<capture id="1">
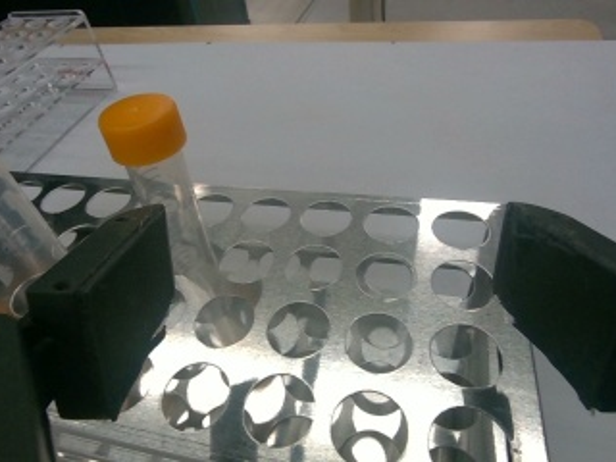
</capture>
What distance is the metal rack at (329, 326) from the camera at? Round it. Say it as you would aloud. Five inches
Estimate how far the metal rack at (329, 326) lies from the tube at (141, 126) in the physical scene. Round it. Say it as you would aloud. Three inches
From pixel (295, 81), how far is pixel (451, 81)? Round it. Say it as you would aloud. Five inches
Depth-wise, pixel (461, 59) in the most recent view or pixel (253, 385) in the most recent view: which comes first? Pixel (253, 385) in the most recent view
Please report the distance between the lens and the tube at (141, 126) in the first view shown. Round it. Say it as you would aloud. Four inches
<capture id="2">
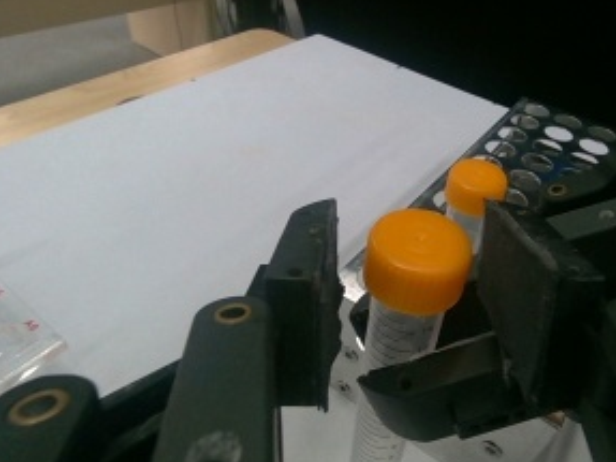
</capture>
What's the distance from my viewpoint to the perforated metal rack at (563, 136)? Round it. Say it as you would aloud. Eleven inches
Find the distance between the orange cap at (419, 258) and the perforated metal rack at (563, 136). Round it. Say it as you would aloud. Ten inches
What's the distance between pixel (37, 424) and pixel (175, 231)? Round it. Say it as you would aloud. Eleven inches
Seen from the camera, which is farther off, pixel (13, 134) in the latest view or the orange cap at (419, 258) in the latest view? Pixel (13, 134) in the latest view
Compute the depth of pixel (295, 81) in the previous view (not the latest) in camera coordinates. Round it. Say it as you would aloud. Fifteen inches
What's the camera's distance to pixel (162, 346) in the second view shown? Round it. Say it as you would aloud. Ten inches
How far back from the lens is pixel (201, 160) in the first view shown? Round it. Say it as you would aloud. Twelve inches
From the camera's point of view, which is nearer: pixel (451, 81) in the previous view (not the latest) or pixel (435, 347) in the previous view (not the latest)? Pixel (435, 347) in the previous view (not the latest)
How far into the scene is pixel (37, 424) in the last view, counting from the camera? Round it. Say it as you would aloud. Two inches
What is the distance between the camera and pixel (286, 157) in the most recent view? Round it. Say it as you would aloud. Fifteen inches
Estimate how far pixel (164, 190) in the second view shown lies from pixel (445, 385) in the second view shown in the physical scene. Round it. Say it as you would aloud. Twelve inches
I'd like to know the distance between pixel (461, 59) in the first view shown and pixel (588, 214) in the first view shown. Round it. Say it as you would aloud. Eight inches
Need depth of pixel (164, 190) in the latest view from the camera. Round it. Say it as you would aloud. Fourteen inches
